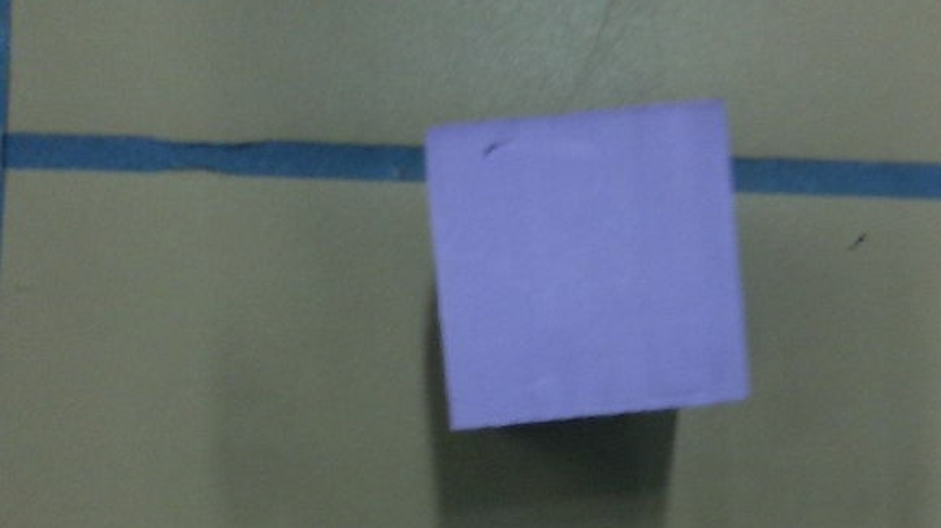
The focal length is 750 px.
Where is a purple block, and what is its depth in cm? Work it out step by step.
Position in the image: (590, 301)
Endpoints: (573, 114), (602, 415)
Size in pixels = √((602 − 573)² + (415 − 114)²) = 302 px
True size ≈ 6.3 cm
Depth = focal length × true size / size in pixels = 750 × 6.3 / 302 = 15.6 cm
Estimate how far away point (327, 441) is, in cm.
21.8
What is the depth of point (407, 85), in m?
0.221
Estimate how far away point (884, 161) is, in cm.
22.4
